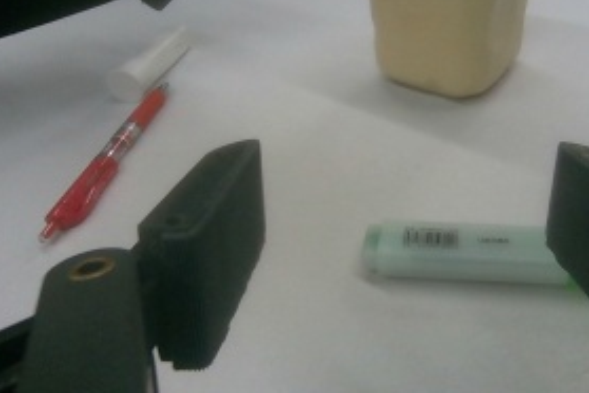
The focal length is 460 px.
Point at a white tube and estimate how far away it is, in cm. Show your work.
Position in the image: (484, 252)
Edge pixels: (465, 280), (468, 225)
Span in the image = √((468 − 465)² + (280 − 225)²) = 55 px
True span ≈ 2.2 cm
Depth = focal length × true span ÷ span in the image = 460 × 2.2 ÷ 55 = 18.4 cm
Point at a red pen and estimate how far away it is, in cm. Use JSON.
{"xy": [74, 206], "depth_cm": 23.9}
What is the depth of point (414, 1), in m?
0.266
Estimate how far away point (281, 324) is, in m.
0.184
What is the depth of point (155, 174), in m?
0.267
